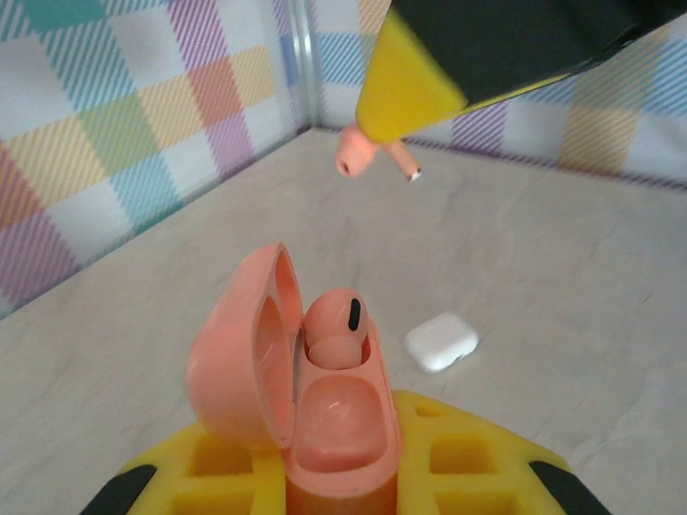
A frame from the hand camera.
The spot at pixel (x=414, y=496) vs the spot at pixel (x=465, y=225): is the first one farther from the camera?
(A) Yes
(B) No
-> (B)
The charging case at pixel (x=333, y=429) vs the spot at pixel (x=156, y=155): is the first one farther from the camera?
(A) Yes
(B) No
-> (B)
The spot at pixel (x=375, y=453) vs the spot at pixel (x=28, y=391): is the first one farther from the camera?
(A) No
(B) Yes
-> (A)
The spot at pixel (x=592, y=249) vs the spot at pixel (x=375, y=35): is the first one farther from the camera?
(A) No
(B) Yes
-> (A)
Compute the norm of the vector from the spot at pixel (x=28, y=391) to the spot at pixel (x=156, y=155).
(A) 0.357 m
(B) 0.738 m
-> (A)
